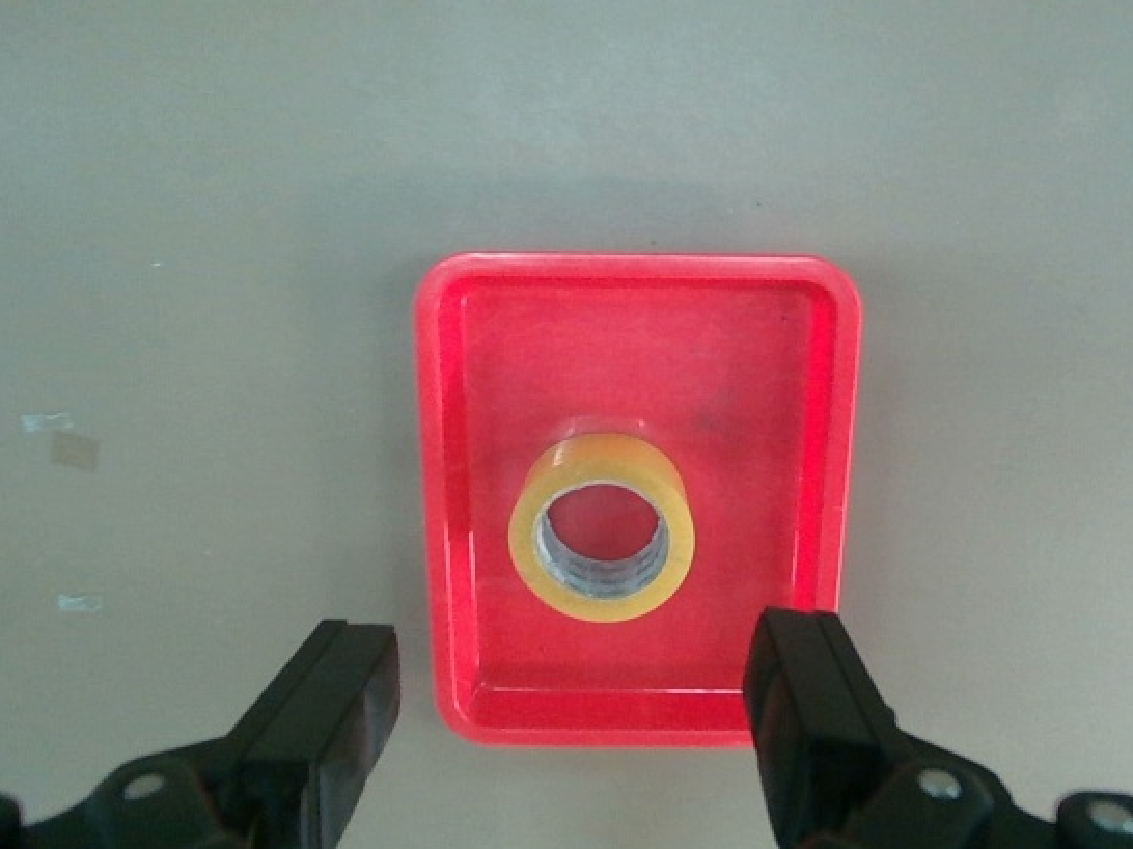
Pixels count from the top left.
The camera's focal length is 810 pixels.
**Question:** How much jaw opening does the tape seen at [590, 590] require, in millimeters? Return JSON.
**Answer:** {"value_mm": 111}

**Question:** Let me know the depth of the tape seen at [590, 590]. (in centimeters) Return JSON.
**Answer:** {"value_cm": 50.7}

